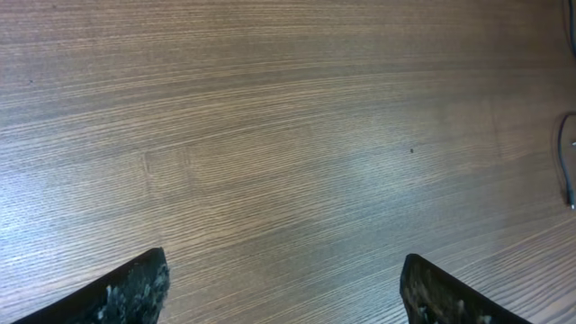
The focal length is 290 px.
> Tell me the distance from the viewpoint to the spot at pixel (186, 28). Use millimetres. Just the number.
292
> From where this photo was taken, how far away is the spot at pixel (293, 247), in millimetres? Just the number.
304
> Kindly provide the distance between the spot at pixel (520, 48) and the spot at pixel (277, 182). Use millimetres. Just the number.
488
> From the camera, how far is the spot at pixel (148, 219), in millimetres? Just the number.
260
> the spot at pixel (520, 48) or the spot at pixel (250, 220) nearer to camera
spot at pixel (250, 220)
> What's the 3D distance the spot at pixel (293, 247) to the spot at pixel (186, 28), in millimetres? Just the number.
249
